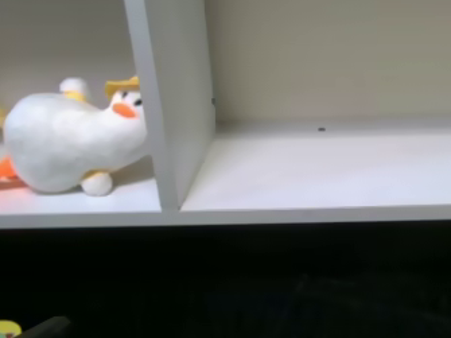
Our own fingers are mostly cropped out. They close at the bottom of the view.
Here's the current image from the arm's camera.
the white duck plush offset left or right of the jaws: left by 16.9 cm
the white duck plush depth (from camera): 33.1 cm
